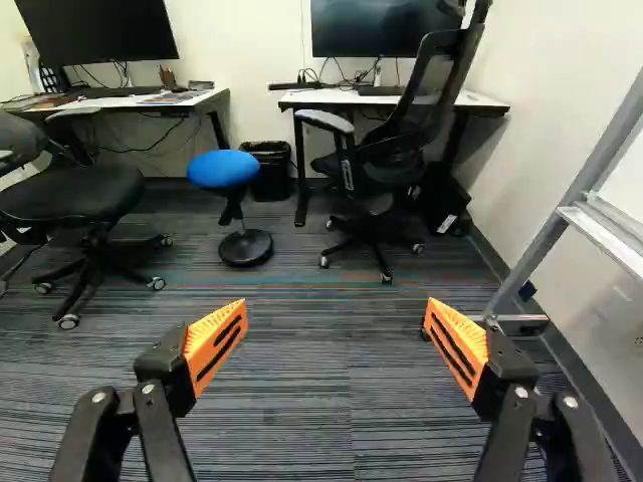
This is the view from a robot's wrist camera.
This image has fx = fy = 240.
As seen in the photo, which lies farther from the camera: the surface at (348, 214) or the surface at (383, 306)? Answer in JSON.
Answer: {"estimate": "surface at (348, 214)"}
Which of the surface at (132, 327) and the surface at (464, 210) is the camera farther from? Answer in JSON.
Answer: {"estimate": "surface at (464, 210)"}
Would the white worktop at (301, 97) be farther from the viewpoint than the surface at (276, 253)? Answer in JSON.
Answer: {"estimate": false}
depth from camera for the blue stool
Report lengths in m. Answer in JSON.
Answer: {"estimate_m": 1.04}
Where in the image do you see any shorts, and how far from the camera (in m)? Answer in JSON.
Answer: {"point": null, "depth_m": null}
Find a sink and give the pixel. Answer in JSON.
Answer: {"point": null}
